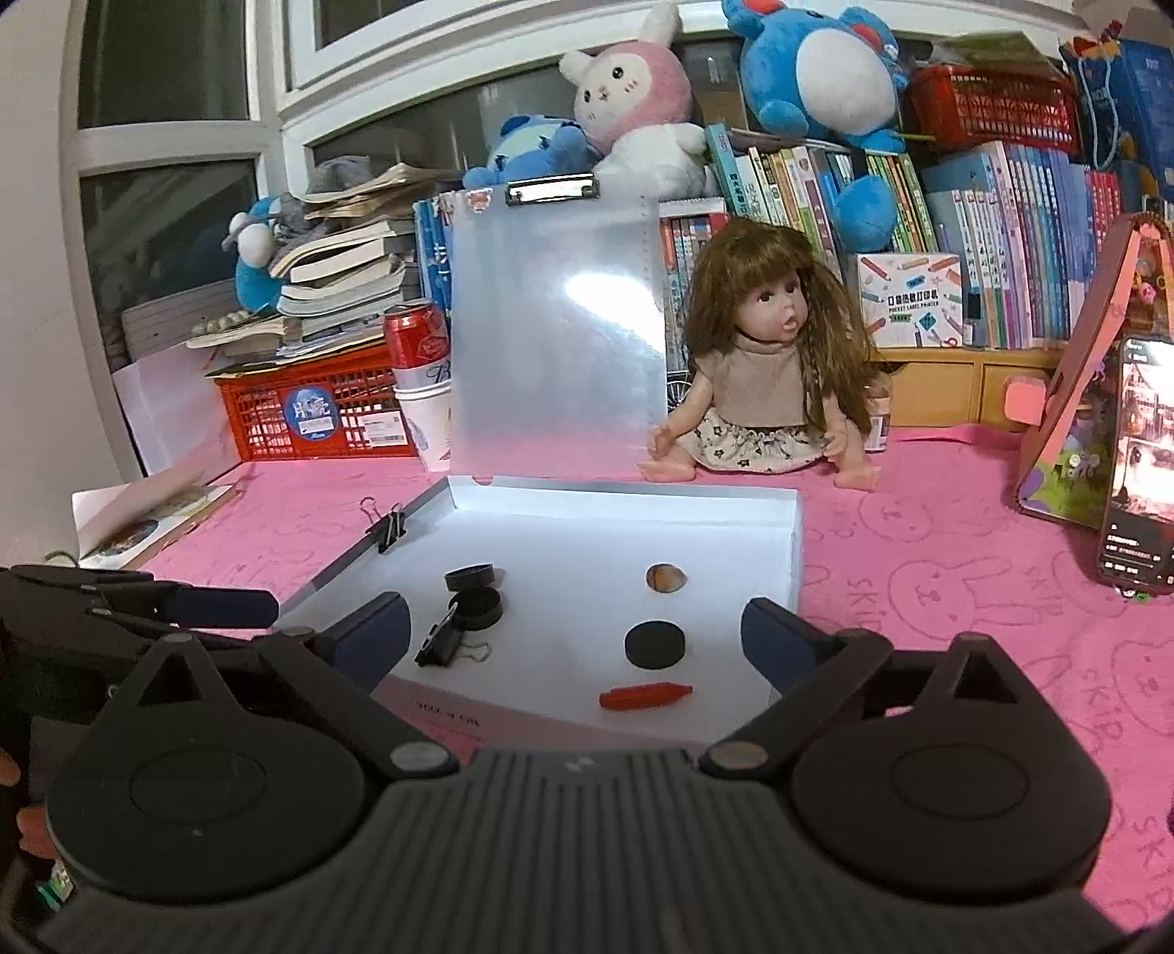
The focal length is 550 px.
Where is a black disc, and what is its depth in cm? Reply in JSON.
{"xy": [654, 643], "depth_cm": 28.4}
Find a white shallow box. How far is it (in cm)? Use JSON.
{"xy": [572, 551], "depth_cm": 39.0}
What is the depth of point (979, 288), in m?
0.435
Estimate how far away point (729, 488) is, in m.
0.391
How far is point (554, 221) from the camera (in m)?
0.531
